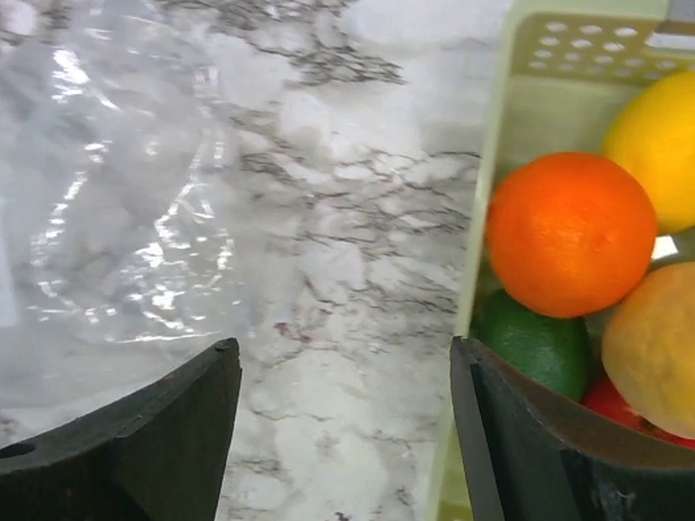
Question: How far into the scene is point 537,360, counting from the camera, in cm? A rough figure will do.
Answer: 25 cm

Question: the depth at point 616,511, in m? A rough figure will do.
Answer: 0.05 m

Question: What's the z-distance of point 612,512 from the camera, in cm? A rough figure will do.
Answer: 5 cm

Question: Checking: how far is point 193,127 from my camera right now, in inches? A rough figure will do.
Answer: 13 in

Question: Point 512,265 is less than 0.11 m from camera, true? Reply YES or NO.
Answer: NO

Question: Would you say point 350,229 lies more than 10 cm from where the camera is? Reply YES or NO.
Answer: YES

